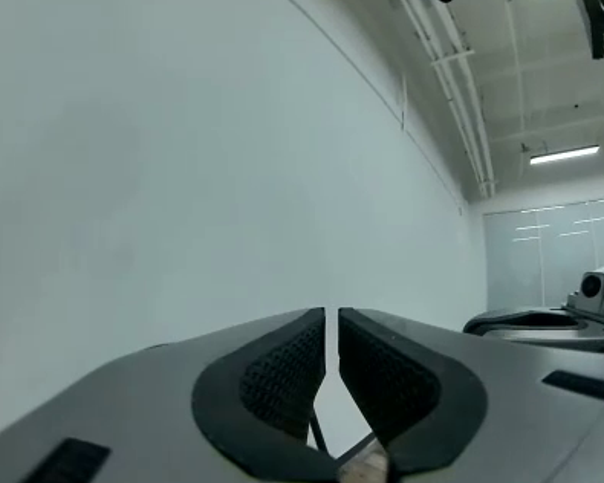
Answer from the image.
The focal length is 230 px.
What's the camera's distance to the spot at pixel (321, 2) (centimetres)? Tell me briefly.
Somewhere near 84.2 cm.
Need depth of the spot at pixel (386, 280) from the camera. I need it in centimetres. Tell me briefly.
118.2 cm, roughly.
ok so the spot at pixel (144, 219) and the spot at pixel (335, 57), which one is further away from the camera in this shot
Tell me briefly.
The spot at pixel (335, 57), I'd say.
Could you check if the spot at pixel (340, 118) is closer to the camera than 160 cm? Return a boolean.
True
